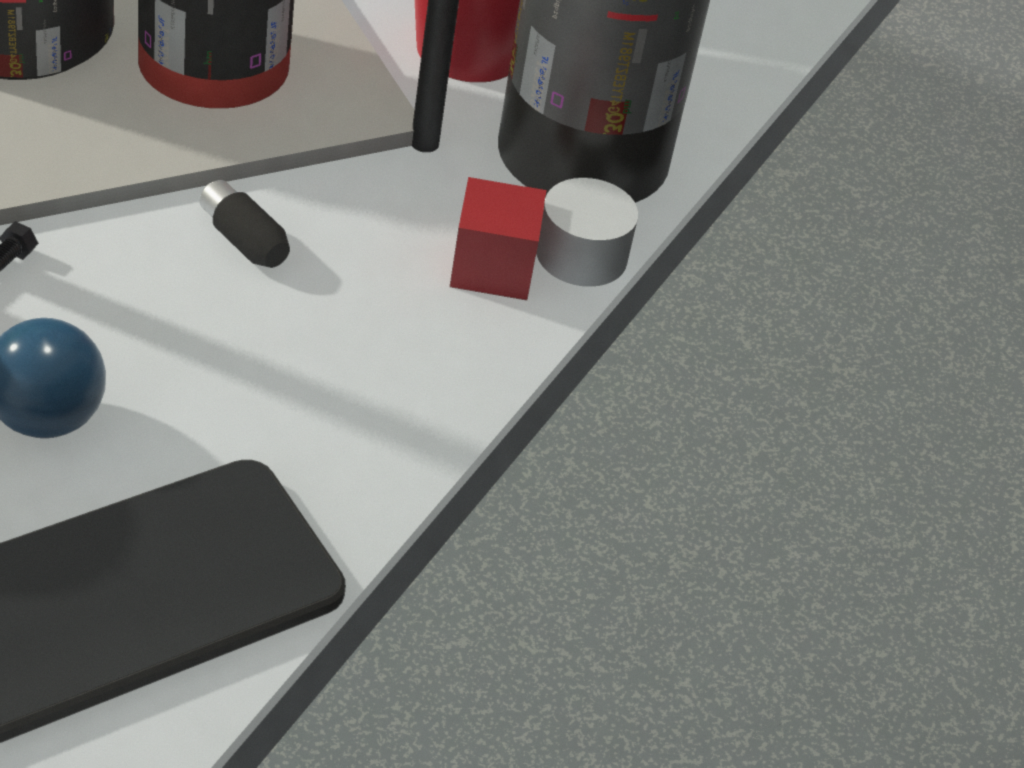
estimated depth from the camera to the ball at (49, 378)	71 cm
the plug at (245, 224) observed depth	81 cm
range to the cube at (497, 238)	80 cm
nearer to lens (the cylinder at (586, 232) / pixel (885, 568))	the cylinder at (586, 232)
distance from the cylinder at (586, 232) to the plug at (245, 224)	13 cm
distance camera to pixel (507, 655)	153 cm
